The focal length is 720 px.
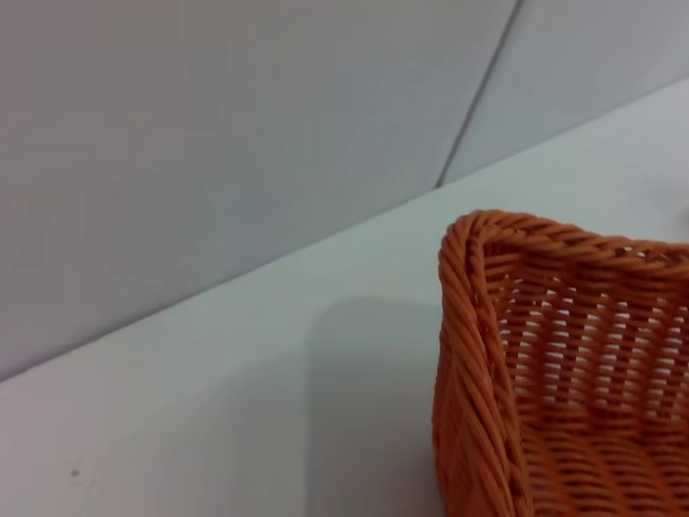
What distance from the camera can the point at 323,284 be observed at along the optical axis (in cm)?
35.8

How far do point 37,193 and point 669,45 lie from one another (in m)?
0.48

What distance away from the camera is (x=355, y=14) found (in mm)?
277

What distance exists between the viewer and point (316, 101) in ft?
0.97

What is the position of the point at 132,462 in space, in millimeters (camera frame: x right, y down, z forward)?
(-79, 76, 270)

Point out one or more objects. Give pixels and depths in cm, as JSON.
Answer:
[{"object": "basket", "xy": [569, 379], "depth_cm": 32.6}, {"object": "table", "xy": [248, 415], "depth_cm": 29.6}]

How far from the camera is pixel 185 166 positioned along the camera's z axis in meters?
0.27

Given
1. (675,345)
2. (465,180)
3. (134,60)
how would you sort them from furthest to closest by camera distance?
1. (465,180)
2. (675,345)
3. (134,60)

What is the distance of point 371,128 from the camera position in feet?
1.11

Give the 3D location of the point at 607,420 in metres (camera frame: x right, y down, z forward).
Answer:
(0.118, 0.072, 0.331)

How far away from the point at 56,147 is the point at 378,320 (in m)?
0.18

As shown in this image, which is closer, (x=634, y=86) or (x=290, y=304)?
(x=290, y=304)

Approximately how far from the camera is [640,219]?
468 millimetres

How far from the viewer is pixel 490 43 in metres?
0.36

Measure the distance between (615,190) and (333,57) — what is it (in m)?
0.27

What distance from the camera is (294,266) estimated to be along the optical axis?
36.2 centimetres

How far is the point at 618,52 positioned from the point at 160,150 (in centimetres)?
35.3
